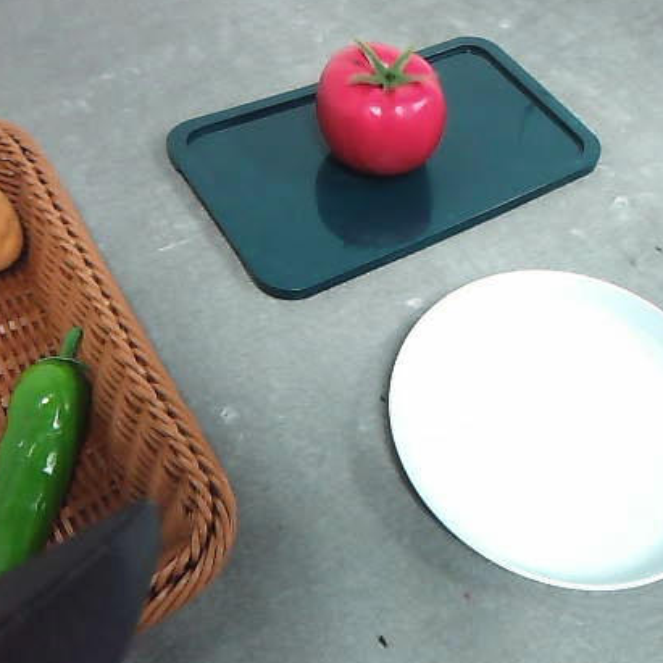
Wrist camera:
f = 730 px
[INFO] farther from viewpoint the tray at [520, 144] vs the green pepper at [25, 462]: The tray.
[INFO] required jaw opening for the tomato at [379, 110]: 3.1 inches.
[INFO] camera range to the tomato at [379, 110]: 17.2 inches.
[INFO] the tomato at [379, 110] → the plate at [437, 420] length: 7.5 inches.
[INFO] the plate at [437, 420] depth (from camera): 15.0 inches.
